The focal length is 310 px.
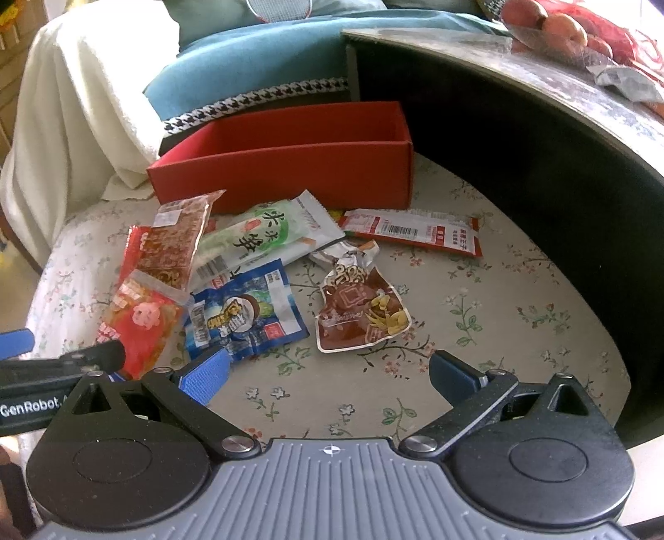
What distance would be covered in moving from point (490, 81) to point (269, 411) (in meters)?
0.31

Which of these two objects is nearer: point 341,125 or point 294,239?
point 294,239

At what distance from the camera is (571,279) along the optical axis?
21.2cm

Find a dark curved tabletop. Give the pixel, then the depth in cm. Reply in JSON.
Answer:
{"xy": [518, 137], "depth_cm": 21.1}

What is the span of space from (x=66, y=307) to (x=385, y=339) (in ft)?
1.12

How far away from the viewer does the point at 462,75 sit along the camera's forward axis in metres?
0.23

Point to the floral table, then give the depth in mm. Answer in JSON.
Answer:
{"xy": [498, 299], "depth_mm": 216}

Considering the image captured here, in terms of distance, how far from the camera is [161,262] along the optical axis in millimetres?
230

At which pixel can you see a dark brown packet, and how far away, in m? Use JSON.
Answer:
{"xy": [356, 307], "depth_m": 0.208}

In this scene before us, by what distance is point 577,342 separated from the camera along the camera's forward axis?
180 mm

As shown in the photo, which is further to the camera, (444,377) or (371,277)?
(371,277)

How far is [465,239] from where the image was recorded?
0.791ft

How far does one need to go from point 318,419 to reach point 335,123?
369mm

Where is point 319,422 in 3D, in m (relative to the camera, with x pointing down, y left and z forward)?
(0.089, 0.007, 0.179)

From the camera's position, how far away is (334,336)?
202 mm

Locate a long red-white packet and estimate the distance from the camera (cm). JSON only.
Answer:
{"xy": [415, 232], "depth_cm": 25.2}

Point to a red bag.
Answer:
[620, 40]

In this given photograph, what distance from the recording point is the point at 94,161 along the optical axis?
36.6 cm

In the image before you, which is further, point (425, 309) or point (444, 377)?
point (425, 309)

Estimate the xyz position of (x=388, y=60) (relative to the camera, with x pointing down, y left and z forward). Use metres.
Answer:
(-0.286, -0.075, 0.324)

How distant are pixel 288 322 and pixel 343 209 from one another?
0.423 feet

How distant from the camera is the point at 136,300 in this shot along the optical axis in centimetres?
20.8

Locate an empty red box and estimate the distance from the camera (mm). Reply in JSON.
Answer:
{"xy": [286, 165], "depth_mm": 265}
